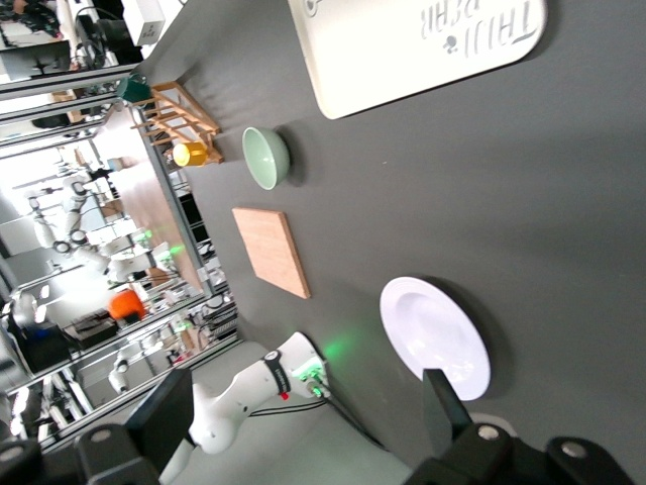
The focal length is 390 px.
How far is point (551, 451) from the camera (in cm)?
9.8
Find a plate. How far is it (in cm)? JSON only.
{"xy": [431, 333], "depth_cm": 65.8}
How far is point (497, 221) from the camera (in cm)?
47.4
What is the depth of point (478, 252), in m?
0.52
